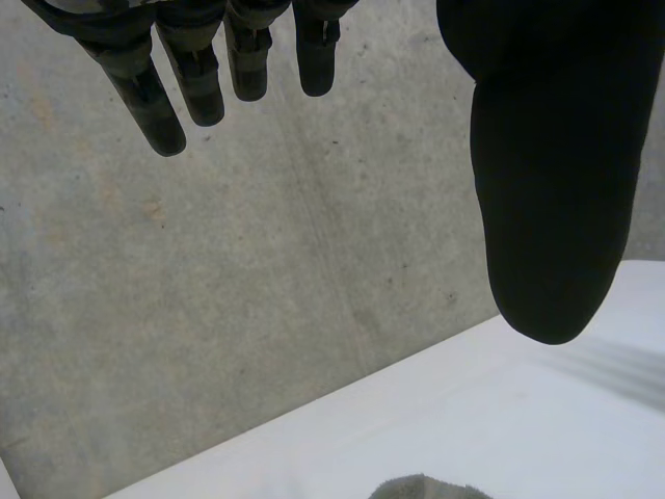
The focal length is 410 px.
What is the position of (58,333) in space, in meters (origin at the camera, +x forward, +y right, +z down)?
(0.616, -0.418, 0.122)

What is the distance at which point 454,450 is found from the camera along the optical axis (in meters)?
0.504

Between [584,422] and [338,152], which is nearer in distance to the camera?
[584,422]

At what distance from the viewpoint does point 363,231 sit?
0.751m

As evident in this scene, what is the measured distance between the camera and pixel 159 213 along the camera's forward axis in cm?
64.8

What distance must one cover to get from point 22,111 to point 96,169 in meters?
0.123

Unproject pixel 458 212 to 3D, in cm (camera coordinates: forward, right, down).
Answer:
(80.9, 24.9, -8.0)

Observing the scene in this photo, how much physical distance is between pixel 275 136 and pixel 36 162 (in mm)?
359

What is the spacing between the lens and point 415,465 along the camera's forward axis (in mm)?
502

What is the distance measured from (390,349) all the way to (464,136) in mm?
444

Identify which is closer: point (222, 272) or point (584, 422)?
point (584, 422)

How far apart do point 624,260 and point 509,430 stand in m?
0.639

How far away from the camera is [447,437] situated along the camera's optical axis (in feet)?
1.742

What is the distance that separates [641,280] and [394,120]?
1.900 ft

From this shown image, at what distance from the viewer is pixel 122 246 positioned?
2.083 ft

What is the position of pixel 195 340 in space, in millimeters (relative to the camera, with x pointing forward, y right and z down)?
(674, -228, 145)

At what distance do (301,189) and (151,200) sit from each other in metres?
0.245

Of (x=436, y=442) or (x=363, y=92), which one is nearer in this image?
(x=436, y=442)

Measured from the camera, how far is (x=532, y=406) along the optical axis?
20.94 inches

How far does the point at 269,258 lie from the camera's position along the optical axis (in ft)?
2.306

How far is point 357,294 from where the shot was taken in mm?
754
